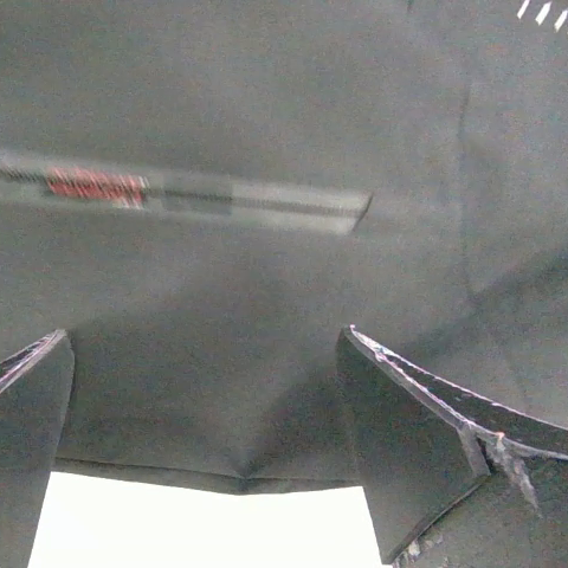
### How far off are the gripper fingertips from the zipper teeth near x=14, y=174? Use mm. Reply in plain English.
Distance from the fingertips to the zipper teeth near x=14, y=174: 77 mm.

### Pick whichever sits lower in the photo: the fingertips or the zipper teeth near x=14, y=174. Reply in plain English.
In the photo, the fingertips appear lower than the zipper teeth near x=14, y=174.

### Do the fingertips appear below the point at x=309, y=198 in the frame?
Yes.

